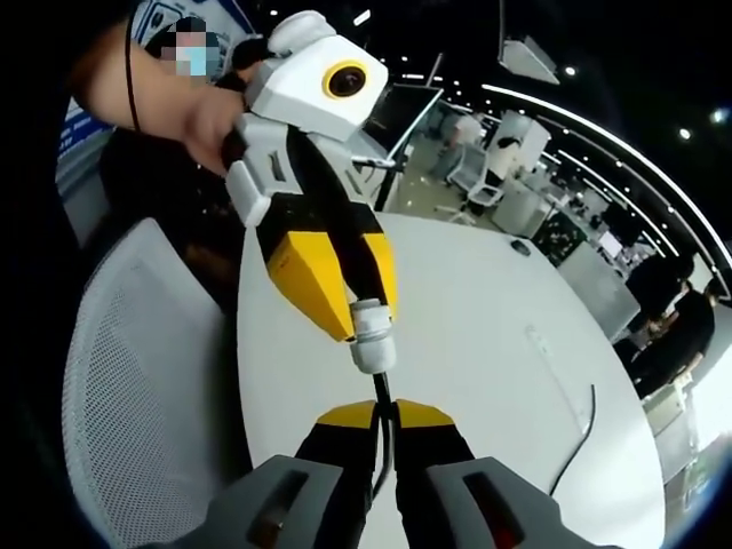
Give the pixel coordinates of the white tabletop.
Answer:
(492, 332)

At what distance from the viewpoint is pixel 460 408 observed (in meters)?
0.31

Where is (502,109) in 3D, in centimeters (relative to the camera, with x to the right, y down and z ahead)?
(261.9, -364.1, 353.6)

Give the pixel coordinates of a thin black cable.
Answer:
(381, 390)

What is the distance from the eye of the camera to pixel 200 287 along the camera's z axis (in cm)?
29.2

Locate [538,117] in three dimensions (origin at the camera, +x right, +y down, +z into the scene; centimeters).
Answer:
(334.4, -346.3, 325.7)

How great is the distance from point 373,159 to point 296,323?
42.7 centimetres

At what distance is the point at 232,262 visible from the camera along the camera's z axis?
612 mm

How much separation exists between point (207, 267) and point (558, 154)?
18.629 feet

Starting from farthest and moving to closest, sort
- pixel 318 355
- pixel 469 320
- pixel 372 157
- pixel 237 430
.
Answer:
pixel 372 157 → pixel 469 320 → pixel 318 355 → pixel 237 430

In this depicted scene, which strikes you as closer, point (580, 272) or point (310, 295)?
point (310, 295)

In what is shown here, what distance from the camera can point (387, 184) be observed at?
75.2 cm

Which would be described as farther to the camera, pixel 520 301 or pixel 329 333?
pixel 520 301

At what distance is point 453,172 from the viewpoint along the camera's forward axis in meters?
2.47

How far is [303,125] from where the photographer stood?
12.1cm

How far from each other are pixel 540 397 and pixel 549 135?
17.754ft

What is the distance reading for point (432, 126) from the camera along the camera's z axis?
415.1cm

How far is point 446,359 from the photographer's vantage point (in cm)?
36.8

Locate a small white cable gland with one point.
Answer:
(374, 341)

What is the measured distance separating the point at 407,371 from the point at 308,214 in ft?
0.95
